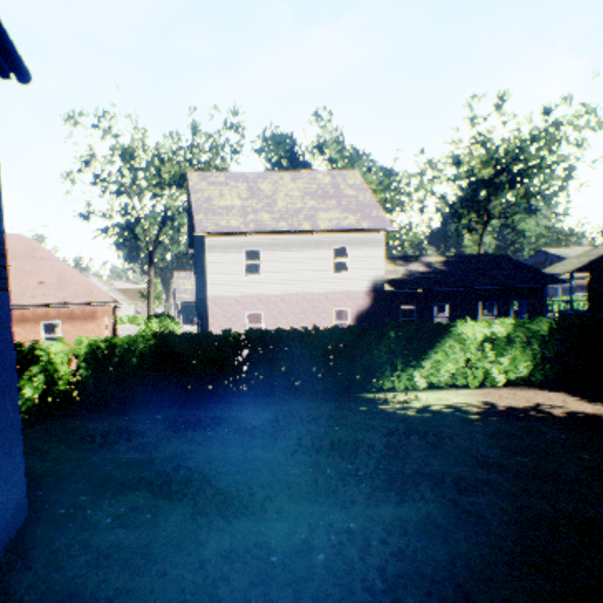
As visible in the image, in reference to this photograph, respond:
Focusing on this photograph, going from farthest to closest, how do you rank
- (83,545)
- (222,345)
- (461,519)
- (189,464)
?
(222,345) > (189,464) > (461,519) > (83,545)

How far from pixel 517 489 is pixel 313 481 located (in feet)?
10.7

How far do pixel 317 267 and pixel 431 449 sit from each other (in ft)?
66.0

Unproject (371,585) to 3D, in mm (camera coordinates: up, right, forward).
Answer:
(-3190, 775, 5806)

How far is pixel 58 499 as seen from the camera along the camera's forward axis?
823cm

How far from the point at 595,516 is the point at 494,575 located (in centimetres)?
261

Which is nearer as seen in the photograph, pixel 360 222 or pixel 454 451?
pixel 454 451

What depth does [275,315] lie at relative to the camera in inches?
1178

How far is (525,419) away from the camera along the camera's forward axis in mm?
13773

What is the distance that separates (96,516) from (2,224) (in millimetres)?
4628

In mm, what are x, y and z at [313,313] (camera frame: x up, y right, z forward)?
(-815, 570, 30509)

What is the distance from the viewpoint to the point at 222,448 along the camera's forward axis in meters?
11.3

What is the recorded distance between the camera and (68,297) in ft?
88.8

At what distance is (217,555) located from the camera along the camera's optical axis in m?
6.40

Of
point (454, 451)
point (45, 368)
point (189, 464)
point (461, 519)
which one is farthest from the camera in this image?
point (45, 368)

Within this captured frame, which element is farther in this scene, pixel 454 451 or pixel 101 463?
pixel 454 451

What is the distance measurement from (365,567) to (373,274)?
25843 millimetres

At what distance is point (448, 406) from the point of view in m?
15.5

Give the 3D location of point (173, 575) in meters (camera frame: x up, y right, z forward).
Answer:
(-3.27, -1.52, 5.88)

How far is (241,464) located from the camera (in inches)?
400

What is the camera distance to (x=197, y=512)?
25.2ft

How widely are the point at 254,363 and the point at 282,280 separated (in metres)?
13.5

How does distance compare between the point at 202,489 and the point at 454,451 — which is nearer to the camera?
the point at 202,489
